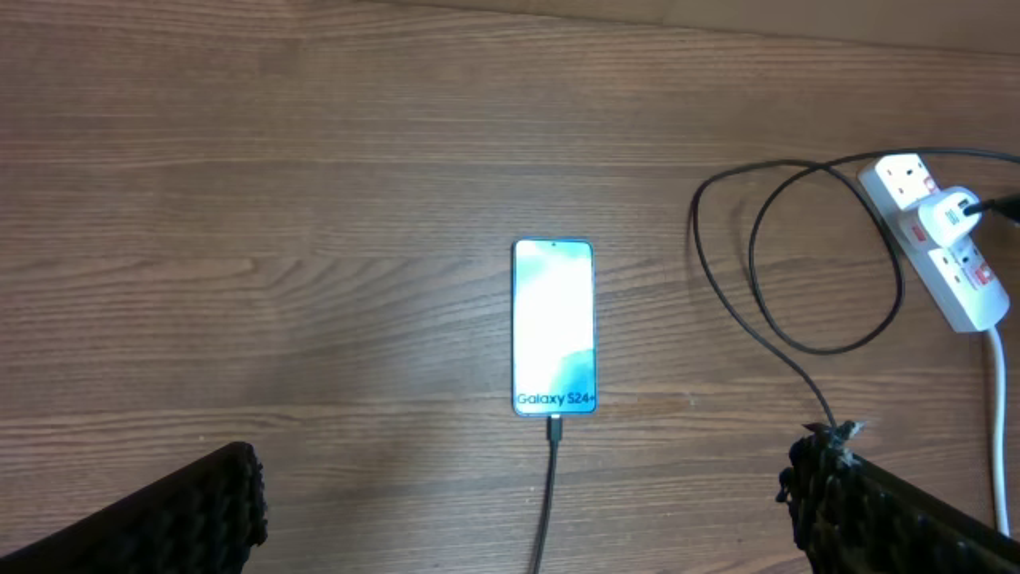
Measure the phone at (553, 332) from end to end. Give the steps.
Real span ~ 15.7 cm
Endpoints: (551, 239), (555, 412)
Span in pixels = sqrt((555 - 551)**2 + (412 - 239)**2) = 173 px
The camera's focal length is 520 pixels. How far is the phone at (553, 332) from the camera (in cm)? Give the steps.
Depth = focal length * real span / span in pixels = 520 * 15.7 / 173 = 47.2 cm
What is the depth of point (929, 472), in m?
0.52
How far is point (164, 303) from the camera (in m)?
0.42
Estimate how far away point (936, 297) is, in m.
0.55
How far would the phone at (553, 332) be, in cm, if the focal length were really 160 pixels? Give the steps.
Depth = focal length * real span / span in pixels = 160 * 15.7 / 173 = 14.5 cm
